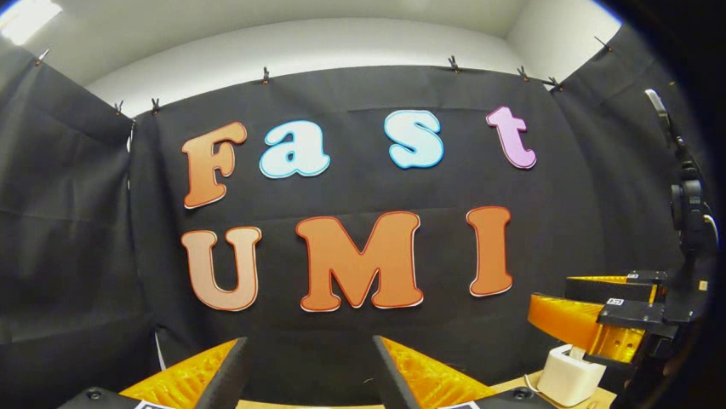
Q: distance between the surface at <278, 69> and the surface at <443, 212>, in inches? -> I'd say 43.3 in.
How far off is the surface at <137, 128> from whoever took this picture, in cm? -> 94.2 cm from the camera.
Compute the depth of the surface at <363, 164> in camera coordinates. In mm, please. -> Roughly 855 mm.
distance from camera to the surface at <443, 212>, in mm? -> Approximately 810 mm.
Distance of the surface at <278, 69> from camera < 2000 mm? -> Yes.
